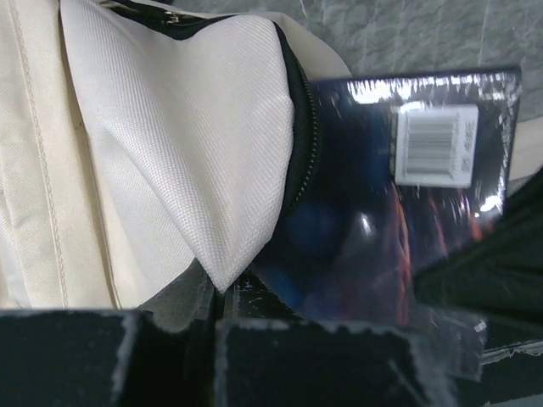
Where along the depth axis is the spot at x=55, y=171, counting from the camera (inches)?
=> The spot at x=55, y=171 sits about 6.6 in away.
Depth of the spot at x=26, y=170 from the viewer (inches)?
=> The depth is 6.6 in.
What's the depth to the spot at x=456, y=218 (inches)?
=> I'd say 6.9 in.
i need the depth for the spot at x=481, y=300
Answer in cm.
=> Maybe 17.1 cm.
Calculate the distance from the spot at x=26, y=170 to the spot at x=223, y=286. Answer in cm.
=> The distance is about 13.4 cm.
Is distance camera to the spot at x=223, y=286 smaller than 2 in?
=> No.
